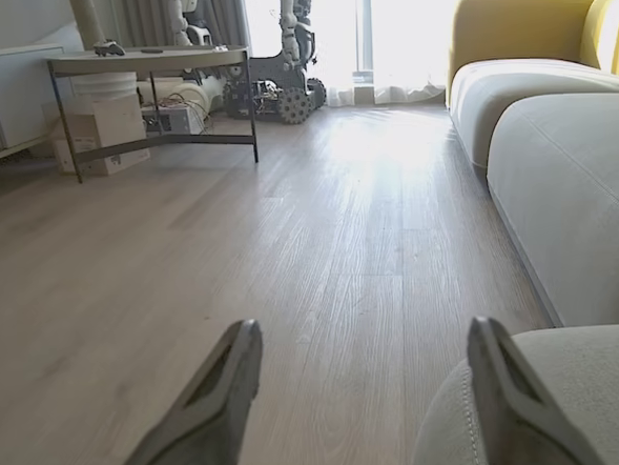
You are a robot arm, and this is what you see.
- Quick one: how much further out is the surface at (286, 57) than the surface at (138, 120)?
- approx. 0.72 meters
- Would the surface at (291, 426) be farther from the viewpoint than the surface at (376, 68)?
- no
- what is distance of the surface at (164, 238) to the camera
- approx. 1.62 meters
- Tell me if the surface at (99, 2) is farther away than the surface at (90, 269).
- yes
